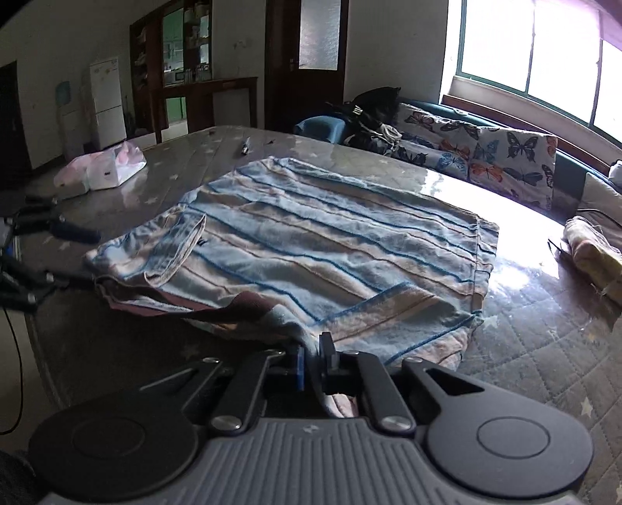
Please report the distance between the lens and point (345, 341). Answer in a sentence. It's roughly 0.21 m from the lens.
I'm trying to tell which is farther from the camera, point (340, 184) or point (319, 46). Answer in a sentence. Point (319, 46) is more distant.
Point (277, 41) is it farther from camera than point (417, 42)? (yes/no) Yes.
